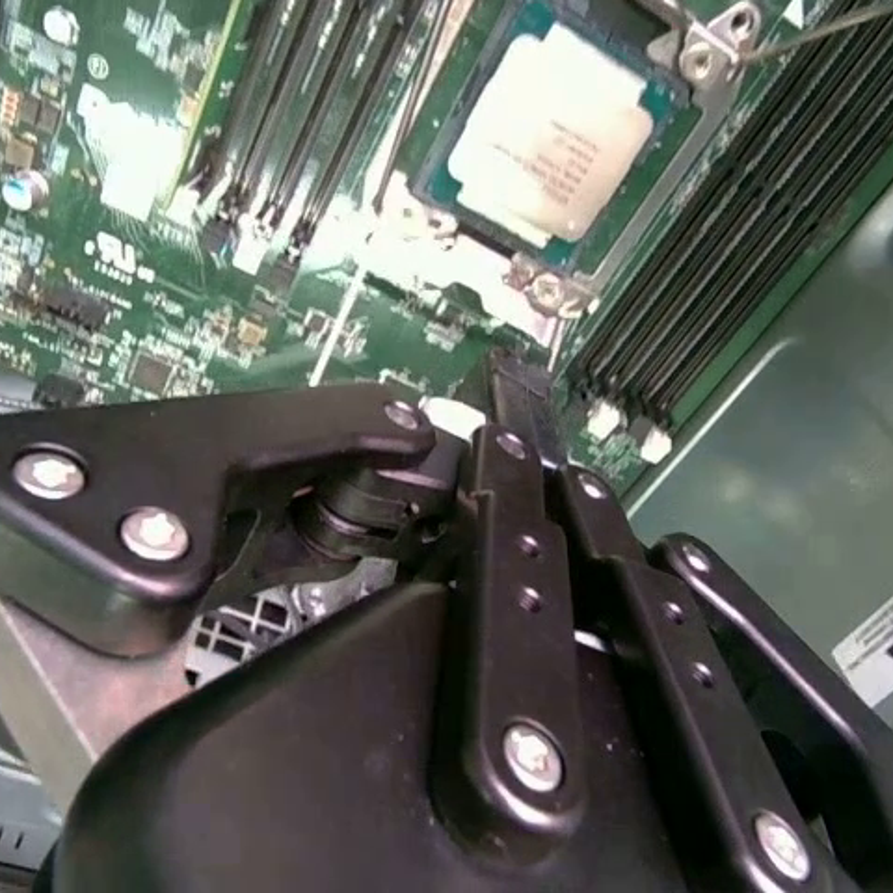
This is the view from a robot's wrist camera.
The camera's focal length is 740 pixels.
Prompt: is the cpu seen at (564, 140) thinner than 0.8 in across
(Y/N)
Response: N

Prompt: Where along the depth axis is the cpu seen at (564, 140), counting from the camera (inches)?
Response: 7.4 in.

